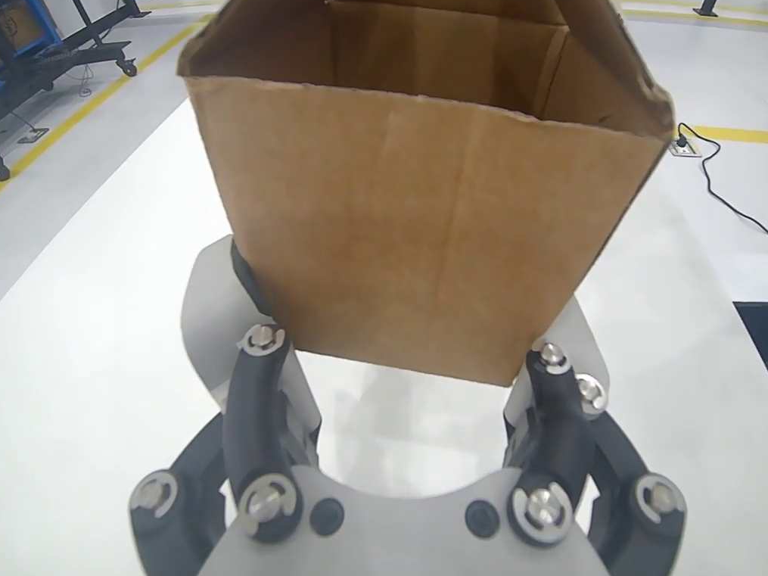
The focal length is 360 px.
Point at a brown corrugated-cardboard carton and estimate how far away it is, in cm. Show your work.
Location: (433, 118)
Edge pixels: (198, 120), (672, 120)
Size in pixels = 672 - 198 = 474 px
True size ≈ 8.0 cm
Distance = focal length · true size / size in pixels = 360 · 8.0 / 474 = 6.1 cm
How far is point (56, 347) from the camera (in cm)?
25.0
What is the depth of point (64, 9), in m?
2.29
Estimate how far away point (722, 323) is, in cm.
26.5
